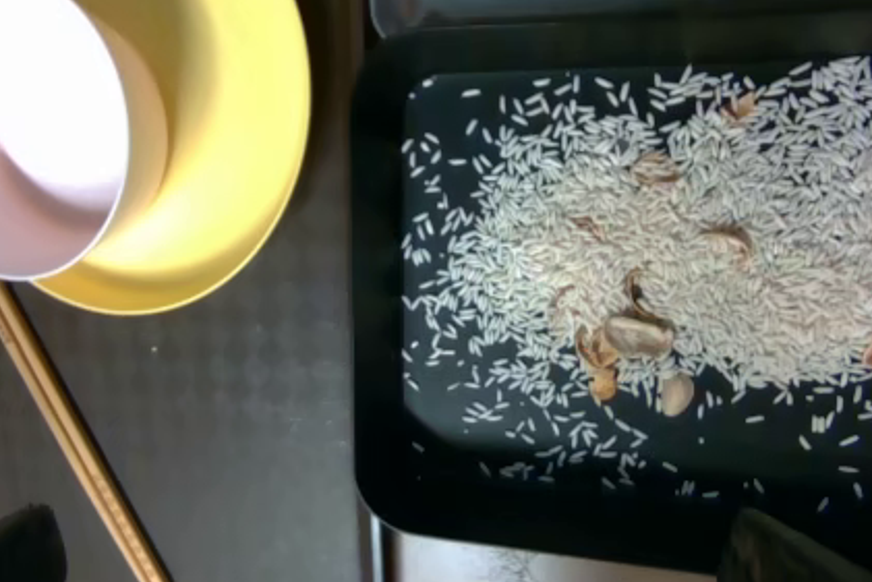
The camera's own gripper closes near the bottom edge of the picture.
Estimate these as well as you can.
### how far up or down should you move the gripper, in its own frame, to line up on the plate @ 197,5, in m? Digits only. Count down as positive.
-0.075

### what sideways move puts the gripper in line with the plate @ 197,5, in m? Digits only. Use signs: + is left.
+0.079

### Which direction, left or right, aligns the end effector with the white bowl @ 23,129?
left

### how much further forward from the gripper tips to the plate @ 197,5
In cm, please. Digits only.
23.5

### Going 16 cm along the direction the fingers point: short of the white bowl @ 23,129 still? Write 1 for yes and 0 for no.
1

